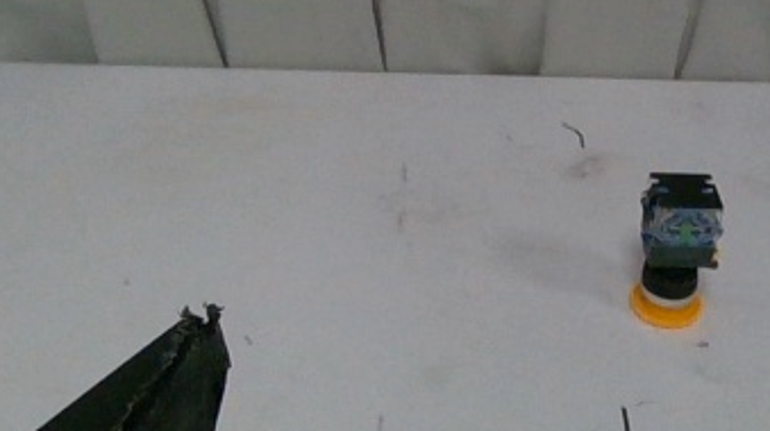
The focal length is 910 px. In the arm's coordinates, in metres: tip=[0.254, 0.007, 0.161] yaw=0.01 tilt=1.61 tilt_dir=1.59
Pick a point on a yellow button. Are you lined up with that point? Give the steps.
Yellow button: pixel (678, 248)
Going straight down, the gripper lands: below the picture
Offset right in the picture ≈ 0.085 m
Offset up in the picture ≈ 0.287 m
Picture right, in the arm's axes = (cos(yaw), sin(yaw)) = (cos(0.01), sin(0.01)) = (1.000, 0.010)
Picture up, in the arm's axes = (-sin(yaw), cos(yaw)) = (-0.010, 1.000)
Move = offset right · picture right + offset up · picture up = 0.085 · (1.000, 0.010) + 0.287 · (-0.010, 1.000) = (0.082, 0.288) m
New position = tip + move = (0.254, 0.007) + (0.082, 0.288) = (0.336, 0.295) m
Distance to move = √(0.082² + 0.288²) = 0.299 m
Lined up (within 0.02 m)? 0.299 ≥ 0.02, so no
